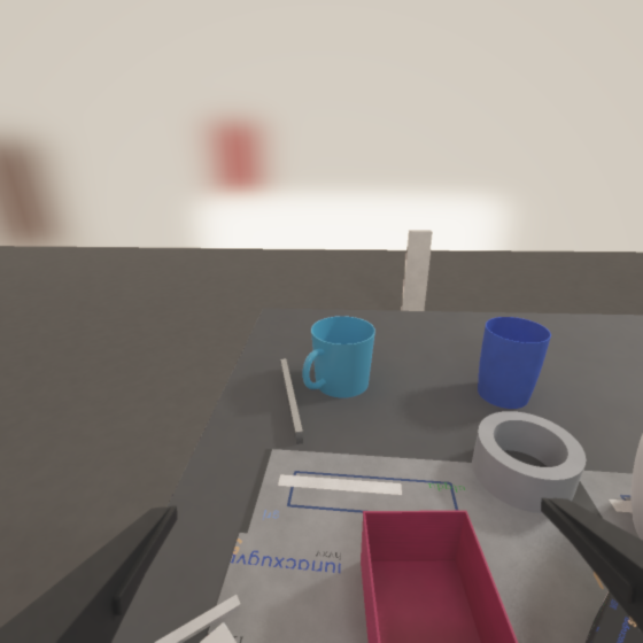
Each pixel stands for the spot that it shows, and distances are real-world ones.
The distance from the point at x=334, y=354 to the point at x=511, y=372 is 246 millimetres.
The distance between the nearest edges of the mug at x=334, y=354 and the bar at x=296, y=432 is 21 millimetres.
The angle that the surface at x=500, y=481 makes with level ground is 90°.
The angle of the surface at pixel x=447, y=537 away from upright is 0°.
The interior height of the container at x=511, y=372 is 103 millimetres.
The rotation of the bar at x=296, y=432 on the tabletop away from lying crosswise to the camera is 79°.
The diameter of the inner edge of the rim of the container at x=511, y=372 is 82 millimetres.
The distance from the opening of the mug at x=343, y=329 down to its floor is 93 millimetres.
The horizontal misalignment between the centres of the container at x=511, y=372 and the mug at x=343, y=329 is 248 millimetres.
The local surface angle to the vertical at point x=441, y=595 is 90°.
